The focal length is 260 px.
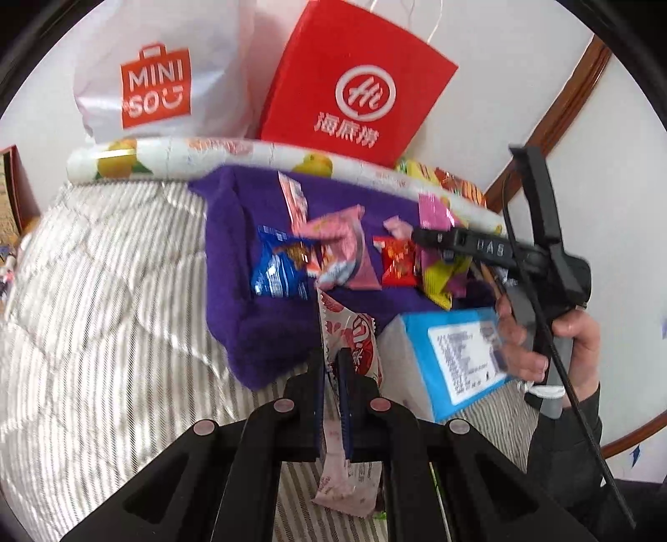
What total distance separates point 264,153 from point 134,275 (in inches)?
7.58

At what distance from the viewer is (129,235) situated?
190 millimetres

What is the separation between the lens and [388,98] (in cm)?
27.2

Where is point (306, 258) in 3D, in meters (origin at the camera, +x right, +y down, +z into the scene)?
(-0.020, -0.028, 0.231)

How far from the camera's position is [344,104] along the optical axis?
27.7cm

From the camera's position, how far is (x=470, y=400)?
16.1cm

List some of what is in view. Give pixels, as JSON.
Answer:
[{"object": "red-and-white snack packet", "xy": [352, 337]}]

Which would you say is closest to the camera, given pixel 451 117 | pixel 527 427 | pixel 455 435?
pixel 455 435

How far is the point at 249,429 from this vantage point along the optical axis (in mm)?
64

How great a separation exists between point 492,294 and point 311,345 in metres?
0.272

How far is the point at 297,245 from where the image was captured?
22.9 centimetres

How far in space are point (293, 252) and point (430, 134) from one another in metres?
0.460

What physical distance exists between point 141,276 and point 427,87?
41.9 centimetres

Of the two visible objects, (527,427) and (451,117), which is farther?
(451,117)

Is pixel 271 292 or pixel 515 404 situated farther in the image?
pixel 515 404

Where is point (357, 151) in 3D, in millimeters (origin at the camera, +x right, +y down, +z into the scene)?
(43, -208, 346)

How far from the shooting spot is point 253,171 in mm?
260

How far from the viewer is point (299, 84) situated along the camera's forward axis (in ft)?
0.792
